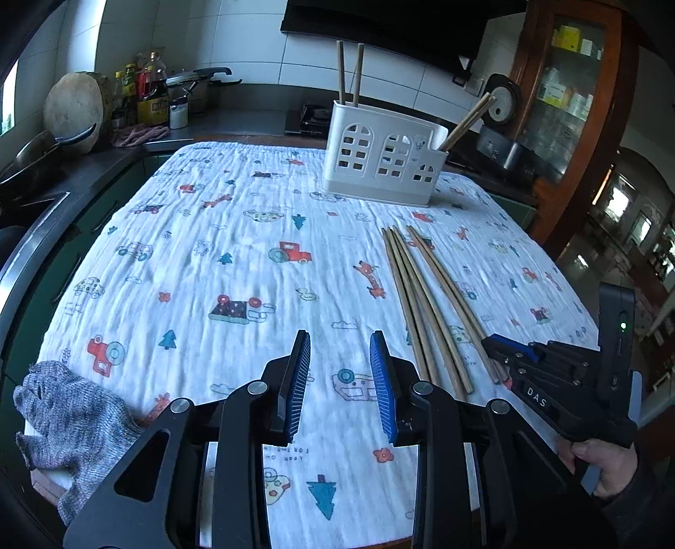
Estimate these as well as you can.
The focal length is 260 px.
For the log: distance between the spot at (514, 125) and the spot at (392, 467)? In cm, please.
155.2

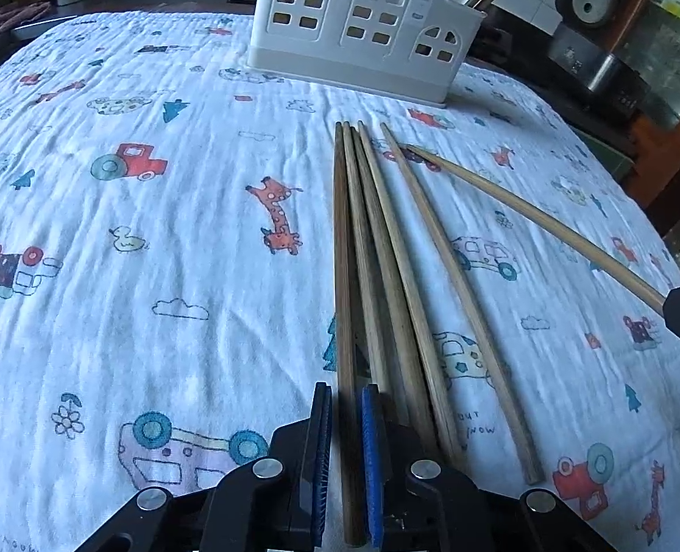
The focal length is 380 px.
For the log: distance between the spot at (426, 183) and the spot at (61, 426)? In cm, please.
22.6

